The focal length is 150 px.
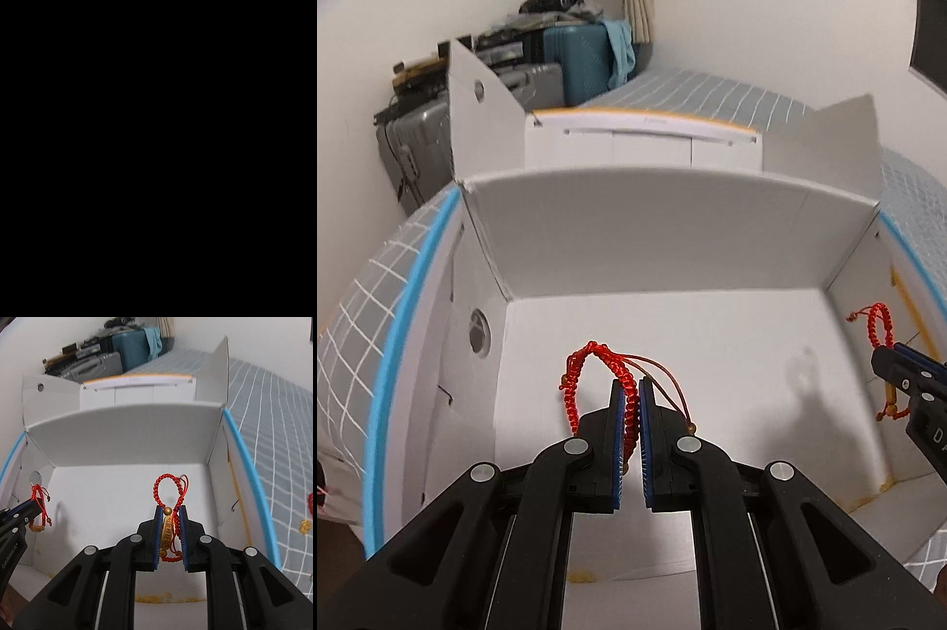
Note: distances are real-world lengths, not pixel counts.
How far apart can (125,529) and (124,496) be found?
0.179ft

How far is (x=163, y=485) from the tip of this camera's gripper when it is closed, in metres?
0.108

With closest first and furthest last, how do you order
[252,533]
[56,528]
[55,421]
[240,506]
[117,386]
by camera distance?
[252,533], [240,506], [55,421], [56,528], [117,386]

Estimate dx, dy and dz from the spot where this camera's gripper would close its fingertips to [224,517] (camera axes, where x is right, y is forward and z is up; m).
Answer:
(0.069, 0.037, -0.018)

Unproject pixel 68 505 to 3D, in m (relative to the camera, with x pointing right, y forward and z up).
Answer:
(-0.156, 0.226, -0.056)

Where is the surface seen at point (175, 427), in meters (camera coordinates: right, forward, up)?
(0.024, 0.192, 0.062)

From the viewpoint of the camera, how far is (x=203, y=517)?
19.8 cm

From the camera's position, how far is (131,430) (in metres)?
0.199

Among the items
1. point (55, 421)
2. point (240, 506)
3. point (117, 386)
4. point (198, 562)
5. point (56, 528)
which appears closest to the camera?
point (198, 562)

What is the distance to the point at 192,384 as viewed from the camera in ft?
1.126

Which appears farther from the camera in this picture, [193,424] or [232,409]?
[232,409]

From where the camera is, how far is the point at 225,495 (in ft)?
0.548

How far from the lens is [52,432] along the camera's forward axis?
0.640ft

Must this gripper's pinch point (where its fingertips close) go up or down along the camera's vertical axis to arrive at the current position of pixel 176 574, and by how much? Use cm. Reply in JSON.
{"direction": "down", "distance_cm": 9.3}

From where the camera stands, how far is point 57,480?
0.258 meters

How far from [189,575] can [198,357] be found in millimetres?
1039

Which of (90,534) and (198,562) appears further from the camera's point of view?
(90,534)

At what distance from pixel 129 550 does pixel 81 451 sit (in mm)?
220

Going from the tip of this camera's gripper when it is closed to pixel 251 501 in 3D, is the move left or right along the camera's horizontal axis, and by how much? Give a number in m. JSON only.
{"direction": "right", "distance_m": 0.061}

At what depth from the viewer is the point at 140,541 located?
75 millimetres

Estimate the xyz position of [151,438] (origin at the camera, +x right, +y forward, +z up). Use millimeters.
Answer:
(-7, 211, 50)

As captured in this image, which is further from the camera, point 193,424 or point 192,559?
point 193,424

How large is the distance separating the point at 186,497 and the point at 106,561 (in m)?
0.168

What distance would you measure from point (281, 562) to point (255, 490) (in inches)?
6.61

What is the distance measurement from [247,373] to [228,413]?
0.749 meters

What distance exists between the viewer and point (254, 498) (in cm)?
9.6

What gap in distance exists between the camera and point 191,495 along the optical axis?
22.0 centimetres
